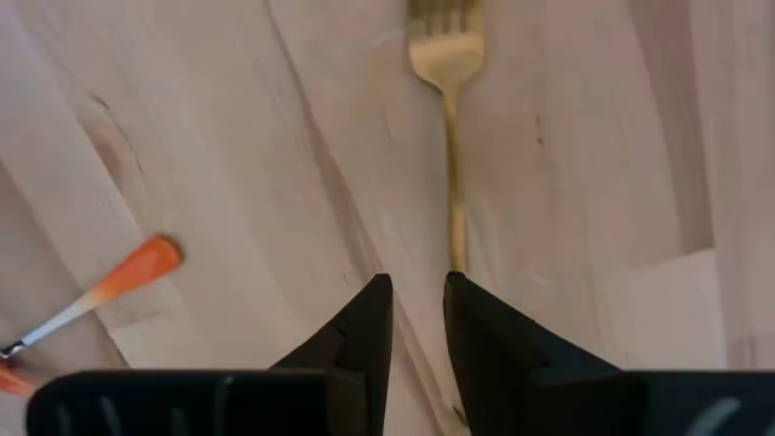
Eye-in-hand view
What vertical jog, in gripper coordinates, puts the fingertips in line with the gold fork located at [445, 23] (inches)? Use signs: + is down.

-2.8

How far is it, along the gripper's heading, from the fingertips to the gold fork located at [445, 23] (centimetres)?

5.9

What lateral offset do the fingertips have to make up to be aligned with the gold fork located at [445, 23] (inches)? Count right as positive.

0.4

